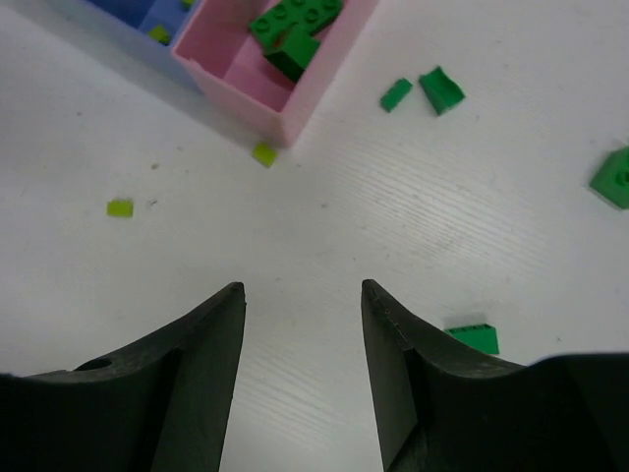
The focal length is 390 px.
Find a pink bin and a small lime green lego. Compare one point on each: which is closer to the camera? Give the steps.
Pink bin: at (217, 49), depth ≈ 25.6 cm
Small lime green lego: at (119, 208), depth ≈ 28.3 cm
Comparison: 25.6 < 28.3
Closer: pink bin
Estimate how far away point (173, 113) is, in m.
0.29
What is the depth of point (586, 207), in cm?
28.3
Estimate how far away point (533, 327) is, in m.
0.28
